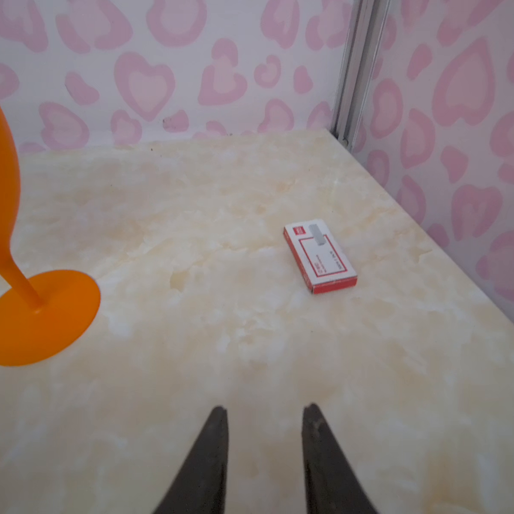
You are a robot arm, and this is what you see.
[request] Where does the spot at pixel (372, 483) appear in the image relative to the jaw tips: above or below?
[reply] below
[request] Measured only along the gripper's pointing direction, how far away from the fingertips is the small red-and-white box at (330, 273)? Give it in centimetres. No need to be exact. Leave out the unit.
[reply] 14
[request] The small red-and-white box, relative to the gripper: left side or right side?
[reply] right
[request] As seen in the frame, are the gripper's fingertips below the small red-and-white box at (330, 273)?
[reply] yes
